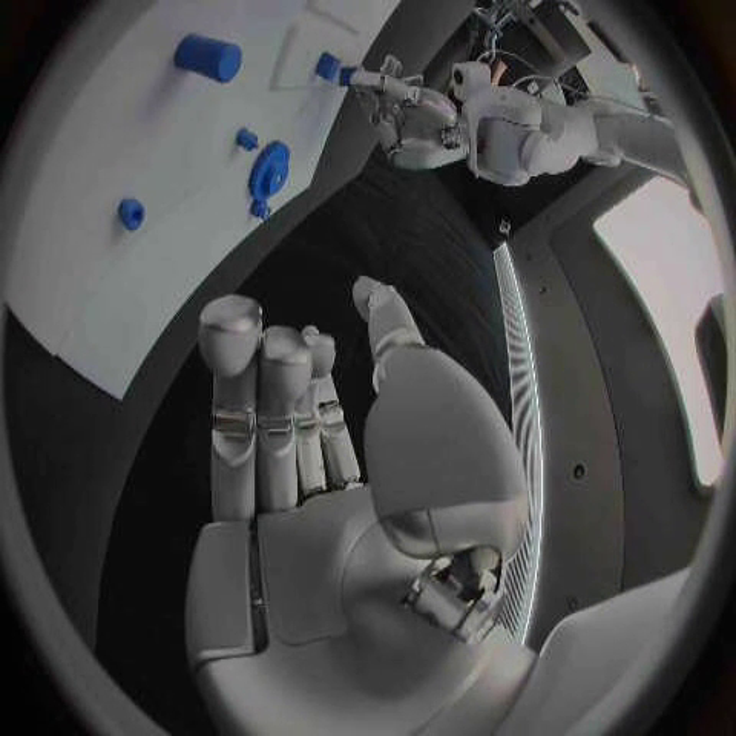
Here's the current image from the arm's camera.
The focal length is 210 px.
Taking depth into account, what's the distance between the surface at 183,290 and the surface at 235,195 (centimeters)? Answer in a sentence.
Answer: The 3D distance between the surface at 183,290 and the surface at 235,195 comes to 9.7 cm.
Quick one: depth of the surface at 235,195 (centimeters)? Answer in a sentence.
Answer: The camera is separated from the surface at 235,195 by 16.3 cm.
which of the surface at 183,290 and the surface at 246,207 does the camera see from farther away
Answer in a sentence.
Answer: Of the surface at 183,290 and the surface at 246,207, the more remote from the camera is the surface at 246,207.
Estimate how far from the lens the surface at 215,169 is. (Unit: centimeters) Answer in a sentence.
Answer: From where the picture was taken, the surface at 215,169 is about 11.6 cm away.
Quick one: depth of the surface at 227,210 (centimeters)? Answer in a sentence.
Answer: The camera sees the surface at 227,210 at a depth of 16.7 cm.
